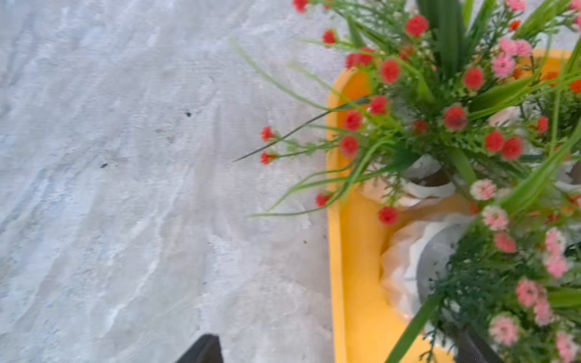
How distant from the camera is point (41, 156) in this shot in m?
0.311

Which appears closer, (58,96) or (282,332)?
(282,332)

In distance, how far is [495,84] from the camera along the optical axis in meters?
0.136

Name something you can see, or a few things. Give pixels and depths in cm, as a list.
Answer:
- storage box [355,270]: 27.3 cm

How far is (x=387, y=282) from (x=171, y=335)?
17.7 centimetres

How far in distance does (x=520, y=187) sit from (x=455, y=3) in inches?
3.20

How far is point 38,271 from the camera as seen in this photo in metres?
0.294

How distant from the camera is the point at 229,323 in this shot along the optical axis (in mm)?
277

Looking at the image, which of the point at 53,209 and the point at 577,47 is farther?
the point at 53,209

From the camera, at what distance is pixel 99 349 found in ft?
0.921

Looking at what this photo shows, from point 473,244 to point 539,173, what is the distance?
44mm

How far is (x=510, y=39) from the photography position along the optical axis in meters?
0.138

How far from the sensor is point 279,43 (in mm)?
318

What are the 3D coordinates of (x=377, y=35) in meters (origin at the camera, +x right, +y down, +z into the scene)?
(0.042, -0.066, 0.145)

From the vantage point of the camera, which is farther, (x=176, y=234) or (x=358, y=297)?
(x=176, y=234)

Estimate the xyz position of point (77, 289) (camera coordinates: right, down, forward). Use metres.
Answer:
(-0.166, 0.080, 0.289)

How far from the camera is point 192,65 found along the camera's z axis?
1.045ft

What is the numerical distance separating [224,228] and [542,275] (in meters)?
0.233
